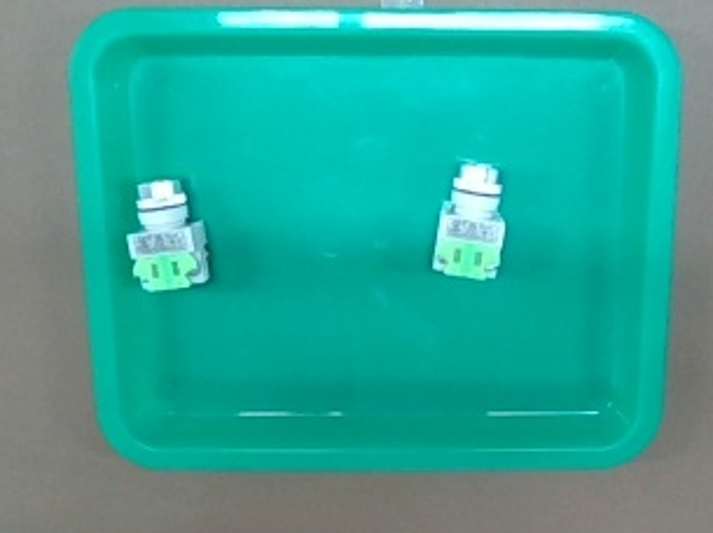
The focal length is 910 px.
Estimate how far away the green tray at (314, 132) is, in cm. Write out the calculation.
True span ≈ 33.0 cm
Opposite edges: (82, 238), (672, 238)
Apparent span = 672 - 82 = 590 px
Distance = focal length * true span / apparent span = 910 * 33.0 / 590 = 50.9 cm
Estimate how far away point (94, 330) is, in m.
0.52
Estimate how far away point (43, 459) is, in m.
0.56
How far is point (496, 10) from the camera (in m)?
0.49
